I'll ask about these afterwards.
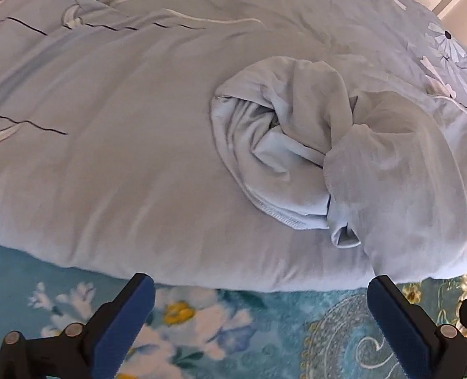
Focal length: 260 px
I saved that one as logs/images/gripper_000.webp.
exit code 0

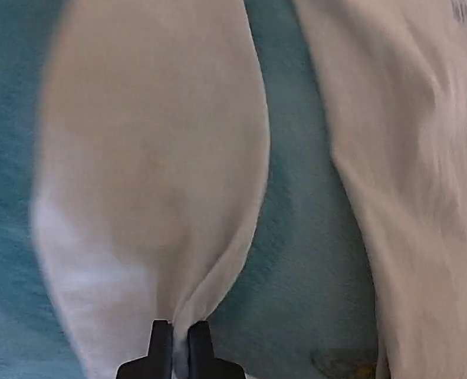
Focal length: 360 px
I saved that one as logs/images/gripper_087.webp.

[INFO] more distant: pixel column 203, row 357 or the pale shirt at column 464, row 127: the pale shirt at column 464, row 127
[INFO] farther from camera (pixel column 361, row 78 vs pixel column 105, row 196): pixel column 361, row 78
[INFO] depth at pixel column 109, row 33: 14.7 cm
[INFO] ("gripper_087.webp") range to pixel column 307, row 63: 17.9 cm
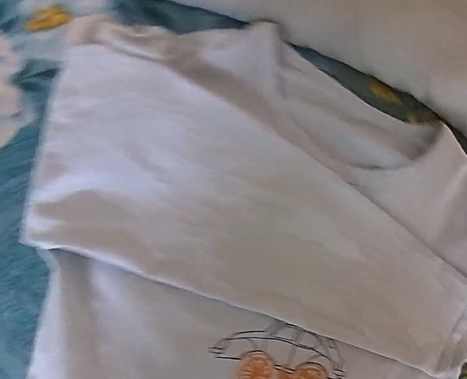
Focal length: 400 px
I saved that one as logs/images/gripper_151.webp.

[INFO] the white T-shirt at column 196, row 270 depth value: 22.6 cm
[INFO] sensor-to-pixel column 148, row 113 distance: 22.4 cm
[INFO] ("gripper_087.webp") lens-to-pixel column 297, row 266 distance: 16.3 cm
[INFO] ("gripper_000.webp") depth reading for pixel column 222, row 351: 21.6 cm
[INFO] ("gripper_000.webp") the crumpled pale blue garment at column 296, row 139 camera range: 24.0 cm
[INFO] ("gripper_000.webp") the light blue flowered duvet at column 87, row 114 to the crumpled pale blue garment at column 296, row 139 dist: 21.1 cm
